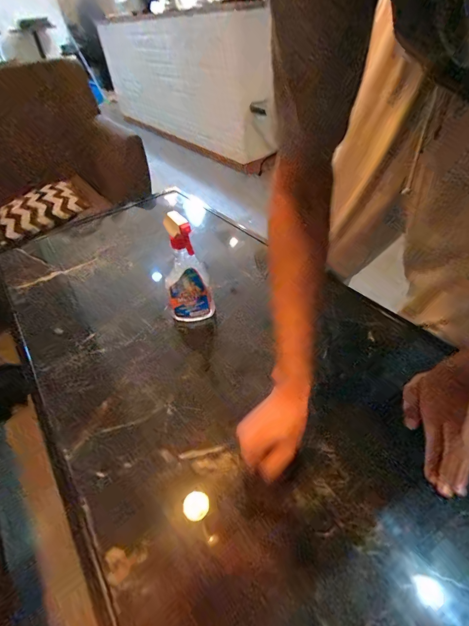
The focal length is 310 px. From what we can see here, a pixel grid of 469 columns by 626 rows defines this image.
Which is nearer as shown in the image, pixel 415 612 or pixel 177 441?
pixel 415 612

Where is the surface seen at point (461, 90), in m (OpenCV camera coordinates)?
(0.283, -0.278, 0.393)

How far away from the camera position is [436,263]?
1.771ft

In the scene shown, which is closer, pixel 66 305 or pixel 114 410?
pixel 114 410

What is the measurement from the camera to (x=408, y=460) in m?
0.43

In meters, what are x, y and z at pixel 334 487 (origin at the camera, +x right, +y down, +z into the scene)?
(0.130, 0.228, 0.405)

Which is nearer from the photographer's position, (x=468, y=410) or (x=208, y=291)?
(x=468, y=410)

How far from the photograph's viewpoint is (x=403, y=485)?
1.318 feet

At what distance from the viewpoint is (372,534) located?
1.201 feet

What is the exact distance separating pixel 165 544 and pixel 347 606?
210mm

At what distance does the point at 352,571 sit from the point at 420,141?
0.56 metres

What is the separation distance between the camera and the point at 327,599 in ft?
1.08

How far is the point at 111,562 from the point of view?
0.36 meters

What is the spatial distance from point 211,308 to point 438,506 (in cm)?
46.3

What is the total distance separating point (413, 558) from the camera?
34.9 cm

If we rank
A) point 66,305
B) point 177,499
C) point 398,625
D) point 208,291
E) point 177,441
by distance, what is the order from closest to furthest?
point 398,625 < point 177,499 < point 177,441 < point 208,291 < point 66,305

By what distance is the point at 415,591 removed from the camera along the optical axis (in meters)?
0.33

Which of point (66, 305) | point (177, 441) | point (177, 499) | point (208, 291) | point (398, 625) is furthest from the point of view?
point (66, 305)

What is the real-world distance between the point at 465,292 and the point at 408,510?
345 millimetres

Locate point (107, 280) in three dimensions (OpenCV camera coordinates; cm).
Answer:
(-33.5, -8.5, 80.5)

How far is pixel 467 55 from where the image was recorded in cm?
37.1

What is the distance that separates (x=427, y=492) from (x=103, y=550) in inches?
15.92

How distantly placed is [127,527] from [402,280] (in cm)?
104.8
